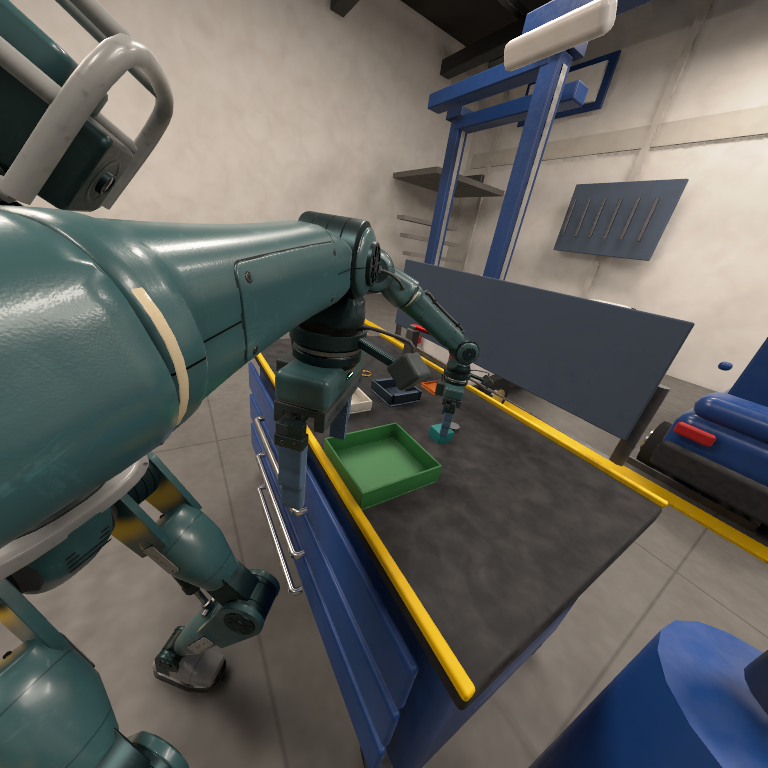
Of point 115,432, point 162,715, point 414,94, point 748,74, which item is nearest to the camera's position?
point 115,432

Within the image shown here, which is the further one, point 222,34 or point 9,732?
point 222,34

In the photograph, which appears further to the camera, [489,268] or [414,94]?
[414,94]

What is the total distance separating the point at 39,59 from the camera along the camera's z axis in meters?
0.224

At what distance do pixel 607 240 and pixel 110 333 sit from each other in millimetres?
6870

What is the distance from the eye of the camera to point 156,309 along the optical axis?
0.072 m

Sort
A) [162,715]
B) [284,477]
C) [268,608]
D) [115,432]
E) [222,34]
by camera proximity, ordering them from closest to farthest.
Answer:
[115,432]
[284,477]
[268,608]
[162,715]
[222,34]

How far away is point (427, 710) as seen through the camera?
1.717 feet

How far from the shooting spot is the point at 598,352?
827mm

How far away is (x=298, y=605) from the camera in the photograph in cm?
110.6

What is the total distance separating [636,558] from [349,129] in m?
7.683

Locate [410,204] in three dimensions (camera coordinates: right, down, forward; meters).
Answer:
(0.645, -4.368, 7.360)

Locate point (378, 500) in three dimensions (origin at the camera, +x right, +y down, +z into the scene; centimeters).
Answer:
(-1.1, 23.7, 61.6)

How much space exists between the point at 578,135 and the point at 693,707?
788.1cm

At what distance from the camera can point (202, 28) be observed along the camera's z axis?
4458mm

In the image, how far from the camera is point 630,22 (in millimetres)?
4811

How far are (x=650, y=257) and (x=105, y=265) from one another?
6.632 metres

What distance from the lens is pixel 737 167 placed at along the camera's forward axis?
4078mm

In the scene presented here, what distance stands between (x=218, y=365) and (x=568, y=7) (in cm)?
425.3

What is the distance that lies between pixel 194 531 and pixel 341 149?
7420mm

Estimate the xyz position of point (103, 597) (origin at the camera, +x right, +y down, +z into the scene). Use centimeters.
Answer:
(-96.3, 73.3, 103.8)

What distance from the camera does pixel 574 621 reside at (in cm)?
120.3

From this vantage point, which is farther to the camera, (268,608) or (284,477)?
(268,608)
